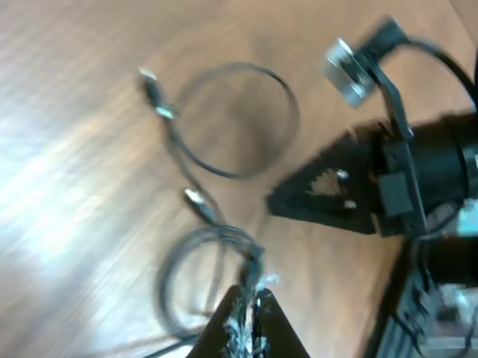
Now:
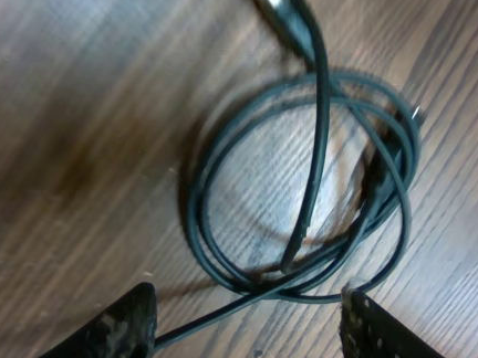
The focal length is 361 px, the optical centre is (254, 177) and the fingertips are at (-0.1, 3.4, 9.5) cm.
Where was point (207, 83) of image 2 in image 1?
[169, 231]
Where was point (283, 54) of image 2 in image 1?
[200, 220]
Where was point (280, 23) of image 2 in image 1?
[199, 210]
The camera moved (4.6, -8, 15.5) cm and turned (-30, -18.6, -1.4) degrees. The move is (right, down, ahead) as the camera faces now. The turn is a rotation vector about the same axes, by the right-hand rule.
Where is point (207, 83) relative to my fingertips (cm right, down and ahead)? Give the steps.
In image 1: (169, 231)
Lens distortion: small
With the camera's turn undone = (169, 231) rotated by (30, 18.6, 1.4) degrees = (290, 33)
Disparity in x = 290 − 207 = 83 px
Pixels from centre = 290 − 254 = 36 px
Depth = (focal length × move right − pixels from centre × move ahead) ÷ disparity = (361 × 4.6 − 36 × 15.5) ÷ 83 = (1660.6 − 558) ÷ 83 = 1102.6 ÷ 83 = 13.3 cm
Right of the camera = (x − centre x) × depth ÷ focal length = (207 − 254) × 13.3 ÷ 361 = -1.7 cm
Down from the camera = (y − centre y) × depth ÷ focal length = (83 − 177) × 13.3 ÷ 361 = -3.5 cm
From the fingertips = (right, down, depth) − fingertips = (-1.7, -3.5, 13.3) − (-0.1, 3.4, 9.5) = (-1.6, -6.9, 3.8) cm
Would closing now pinch that exact spot? no
